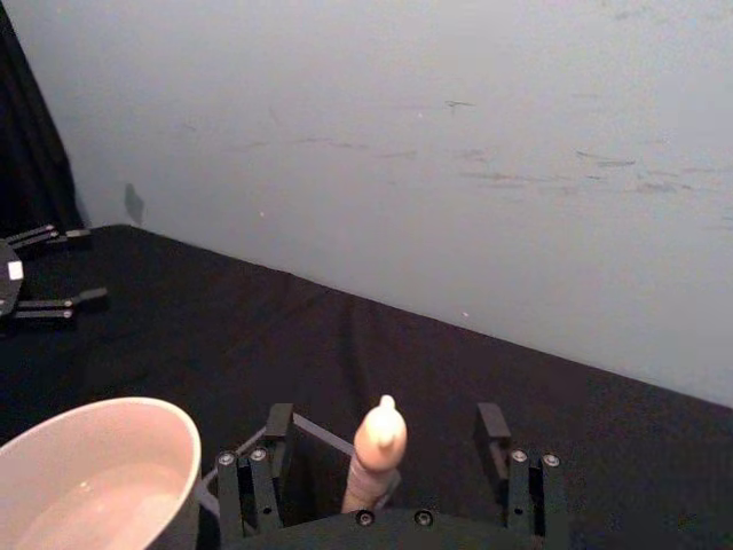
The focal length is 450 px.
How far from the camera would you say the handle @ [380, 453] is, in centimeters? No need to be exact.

~15 cm.

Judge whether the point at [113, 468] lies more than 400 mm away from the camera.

No.

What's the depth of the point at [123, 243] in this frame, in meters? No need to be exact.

~0.74 m.

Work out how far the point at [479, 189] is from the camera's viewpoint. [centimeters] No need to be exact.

~40 cm.

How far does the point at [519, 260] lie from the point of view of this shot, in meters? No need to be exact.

~0.41 m.

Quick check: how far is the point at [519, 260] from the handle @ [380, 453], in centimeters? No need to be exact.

~30 cm.

